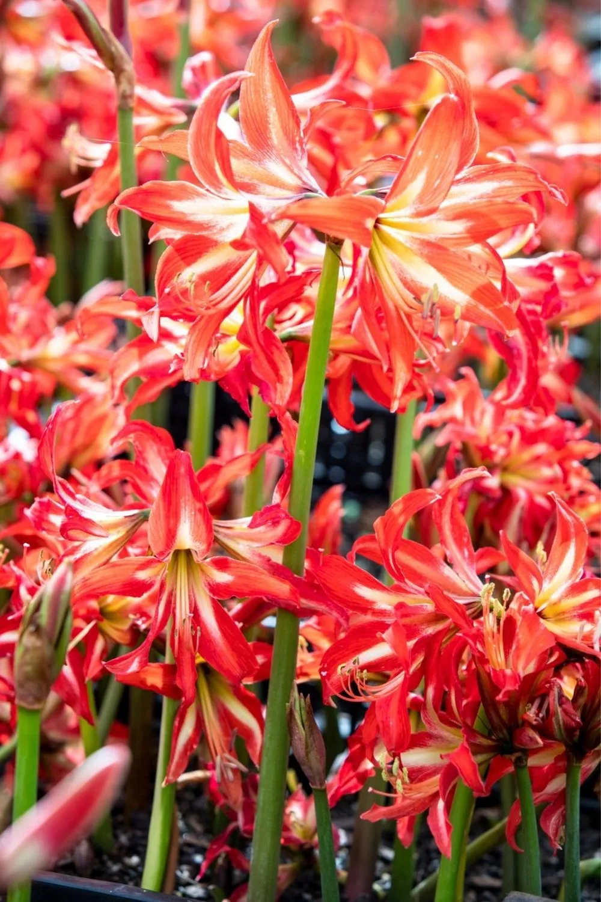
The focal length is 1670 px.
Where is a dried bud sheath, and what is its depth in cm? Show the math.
Location: (43, 640)
Endpoints: (27, 708), (63, 562)
Span in pixels = √((63 − 27)² + (708 − 562)²) = 150 px
Physical span ≈ 6.3 cm
Distance = focal length × physical span / span in pixels = 1670 × 6.3 / 150 = 70.1 cm
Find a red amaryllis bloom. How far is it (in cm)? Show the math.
Location: (437, 225)
Endpoints: (396, 407), (464, 74)
Span in pixels = √((464 − 396)² + (407 − 74)²) = 340 px
Physical span ≈ 15.9 cm
Distance = focal length × physical span / span in pixels = 1670 × 15.9 / 340 = 78.1 cm
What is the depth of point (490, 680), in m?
0.795
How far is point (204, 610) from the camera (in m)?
0.823
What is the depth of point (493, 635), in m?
0.795
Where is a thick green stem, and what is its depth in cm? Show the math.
Location: (161, 795)
Endpoints: (156, 891), (170, 624)
Span in pixels = √((170 − 156)² + (891 − 624)²) = 267 px
Physical span ≈ 14.4 cm
Distance = focal length × physical span / span in pixels = 1670 × 14.4 / 267 = 90.1 cm
